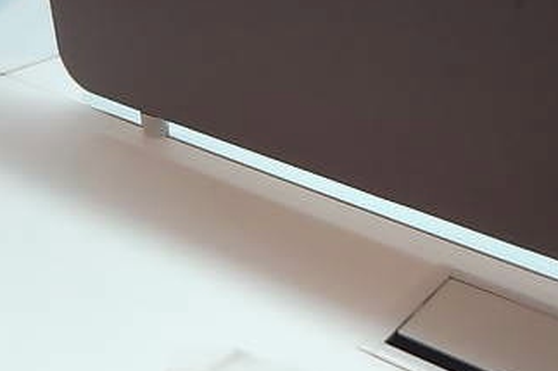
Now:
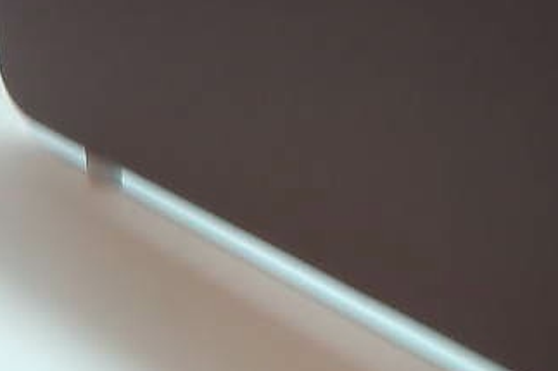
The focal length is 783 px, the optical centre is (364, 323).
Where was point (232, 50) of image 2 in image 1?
[261, 16]
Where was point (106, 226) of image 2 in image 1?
[168, 166]
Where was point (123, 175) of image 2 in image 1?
[170, 127]
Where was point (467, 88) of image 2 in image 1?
[443, 26]
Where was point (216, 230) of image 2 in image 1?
[253, 161]
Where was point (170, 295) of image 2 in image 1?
[232, 210]
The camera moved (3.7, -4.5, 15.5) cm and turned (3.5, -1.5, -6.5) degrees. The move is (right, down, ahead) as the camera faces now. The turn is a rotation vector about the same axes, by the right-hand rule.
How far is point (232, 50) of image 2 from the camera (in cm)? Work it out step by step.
Same point in image 1: (261, 16)
Lens distortion: small
Without the rotation = (261, 16) rotated by (-3.5, 1.5, 6.5) degrees = (316, 62)
Shift in x = 316 - 232 = 84 px
Pixels from centre = 316 - 364 = -48 px
Depth = (focal length * move right - pixels from centre * move ahead) / shift = (783 * 3.7 - (-48) * 15.5) / 84 = (2897.1 - (-744)) / 84 = 3641.1 / 84 = 43.3 cm
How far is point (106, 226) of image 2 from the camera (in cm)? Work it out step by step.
Same point in image 1: (168, 166)
Lens distortion: small
Without the rotation = (168, 166) rotated by (-3.5, 1.5, 6.5) degrees = (208, 196)
Shift in x = 208 - 106 = 102 px
Pixels from centre = 208 - 364 = -156 px
Depth = (focal length * move right - pixels from centre * move ahead) / shift = (783 * 3.7 - (-156) * 15.5) / 102 = (2897.1 - (-2418)) / 102 = 5315.1 / 102 = 52.1 cm
